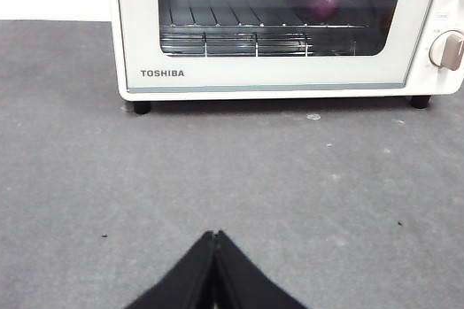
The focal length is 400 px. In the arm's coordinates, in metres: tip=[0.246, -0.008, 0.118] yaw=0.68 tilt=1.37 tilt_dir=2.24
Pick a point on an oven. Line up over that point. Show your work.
Oven: at (278, 22)
Where the gripper would land: below the image
Error right in the image ≈ 0.058 m
Error up in the image ≈ 0.304 m
Image right, in the arm's axes = (cos(yaw), sin(yaw)) = (cos(0.68), sin(0.68)) = (0.778, 0.629)
Image up, in the arm's axes = (-sin(yaw), cos(yaw)) = (-0.629, 0.778)
Move = error right × image right + error up × image up = 0.058 × (0.778, 0.629) + 0.304 × (-0.629, 0.778) = (-0.146, 0.273) m
Goal = tip + move = (0.246, -0.008) + (-0.146, 0.273) = (0.100, 0.265) m
Length of the move = √((-0.146)² + 0.273²) = 0.310 m
Already lined up (within 0.02 m)? 0.310 ≥ 0.02, so no
